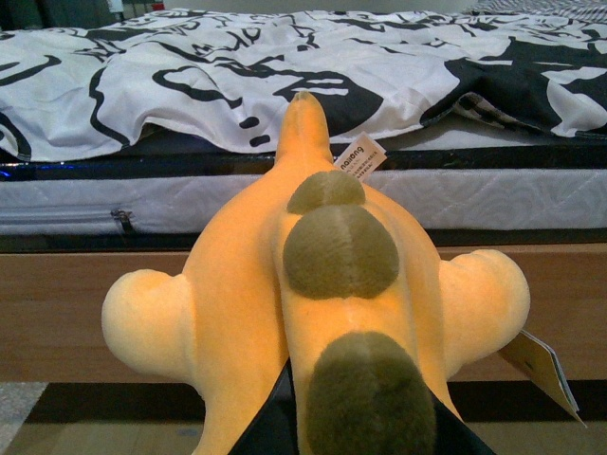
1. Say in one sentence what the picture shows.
The picture shows a yellow-orange plush toy with greenish-brown patches in front of a bed with black-and-white bedding.
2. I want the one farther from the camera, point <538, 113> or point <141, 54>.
point <141, 54>
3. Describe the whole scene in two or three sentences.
A yellow-orange plush toy with greenish-brown patches is in the foreground, with tags attached to it. Behind it is a bed with a wooden frame, a pale mattress with dark edging, and black-and-white patterned bedding.
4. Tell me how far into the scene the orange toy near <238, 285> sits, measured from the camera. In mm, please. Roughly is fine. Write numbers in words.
one hundred fourteen millimetres
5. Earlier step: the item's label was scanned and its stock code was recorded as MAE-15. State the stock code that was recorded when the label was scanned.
The recorded stock code was MAE-15.
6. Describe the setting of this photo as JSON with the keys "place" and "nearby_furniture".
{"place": "indoors, beside a bed", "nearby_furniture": "bed with a wooden frame and a mattress"}
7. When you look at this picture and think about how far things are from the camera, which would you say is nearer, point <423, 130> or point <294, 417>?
point <294, 417>
